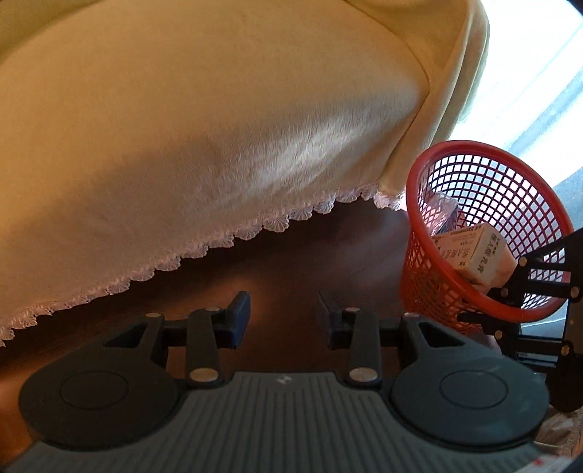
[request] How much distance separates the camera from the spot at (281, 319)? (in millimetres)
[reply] 475 millimeters
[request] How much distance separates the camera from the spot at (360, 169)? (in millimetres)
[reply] 397 millimeters
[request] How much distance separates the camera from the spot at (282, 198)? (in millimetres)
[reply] 364 millimeters
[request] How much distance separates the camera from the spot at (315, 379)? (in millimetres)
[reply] 60 millimeters
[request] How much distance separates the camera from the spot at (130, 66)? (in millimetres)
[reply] 210 millimeters
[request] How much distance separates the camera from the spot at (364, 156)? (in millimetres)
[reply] 377 millimeters
